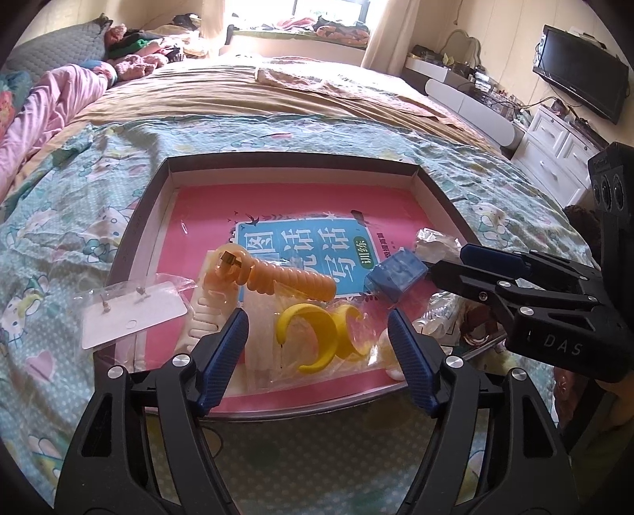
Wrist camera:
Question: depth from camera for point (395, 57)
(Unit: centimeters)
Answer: 190.7 cm, roughly.

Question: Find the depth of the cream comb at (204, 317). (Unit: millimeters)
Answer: Its depth is about 114 mm.

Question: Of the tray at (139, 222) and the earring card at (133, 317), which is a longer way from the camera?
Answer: The tray is more distant.

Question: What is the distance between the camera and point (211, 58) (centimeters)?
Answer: That's 152.5 cm.

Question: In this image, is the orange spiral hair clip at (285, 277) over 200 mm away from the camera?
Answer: No.

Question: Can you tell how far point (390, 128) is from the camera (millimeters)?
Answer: The depth is 466 mm.

